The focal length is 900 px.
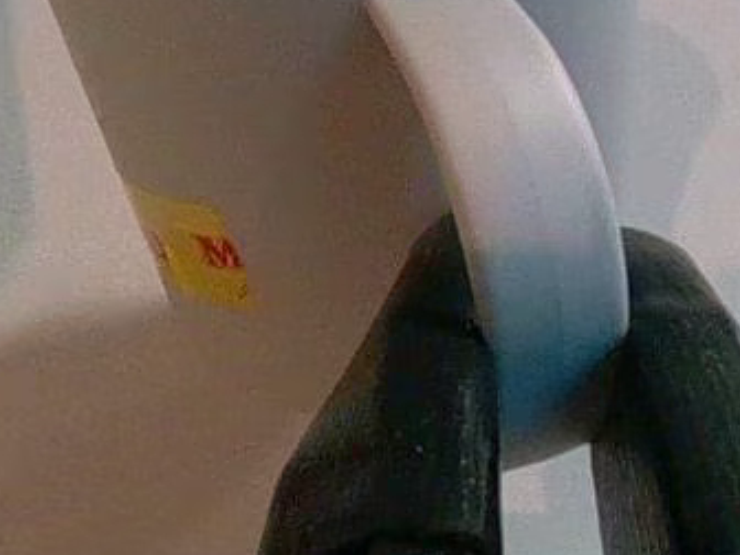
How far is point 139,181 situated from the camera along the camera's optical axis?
4.82 inches

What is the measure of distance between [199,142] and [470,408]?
0.180 ft

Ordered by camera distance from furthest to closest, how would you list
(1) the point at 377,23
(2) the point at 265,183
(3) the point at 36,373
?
(3) the point at 36,373 → (2) the point at 265,183 → (1) the point at 377,23

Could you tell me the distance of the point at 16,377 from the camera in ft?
0.654

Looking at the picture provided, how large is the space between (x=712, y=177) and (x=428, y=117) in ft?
0.488

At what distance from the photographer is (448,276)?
7.9 centimetres

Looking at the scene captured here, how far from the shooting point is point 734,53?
0.230m

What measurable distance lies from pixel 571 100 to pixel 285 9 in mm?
33

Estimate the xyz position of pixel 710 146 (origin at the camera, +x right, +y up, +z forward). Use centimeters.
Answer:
(8.2, 3.1, 20.9)

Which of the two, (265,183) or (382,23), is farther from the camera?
(265,183)

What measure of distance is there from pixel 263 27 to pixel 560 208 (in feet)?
0.129

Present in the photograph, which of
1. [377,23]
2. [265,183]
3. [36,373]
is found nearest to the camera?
[377,23]

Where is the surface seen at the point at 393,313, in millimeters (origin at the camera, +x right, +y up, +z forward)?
(2, -3, 78)

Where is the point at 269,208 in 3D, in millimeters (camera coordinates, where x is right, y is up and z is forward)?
(-12, 8, 110)

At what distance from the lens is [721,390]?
6.6cm

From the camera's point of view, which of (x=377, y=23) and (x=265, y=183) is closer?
(x=377, y=23)

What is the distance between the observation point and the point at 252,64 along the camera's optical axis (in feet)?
0.310

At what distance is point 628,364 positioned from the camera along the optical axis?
0.072 metres

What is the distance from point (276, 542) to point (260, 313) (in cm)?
6.0

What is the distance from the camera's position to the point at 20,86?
273mm

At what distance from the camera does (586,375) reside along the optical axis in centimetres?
7.4

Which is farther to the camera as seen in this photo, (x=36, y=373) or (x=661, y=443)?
(x=36, y=373)
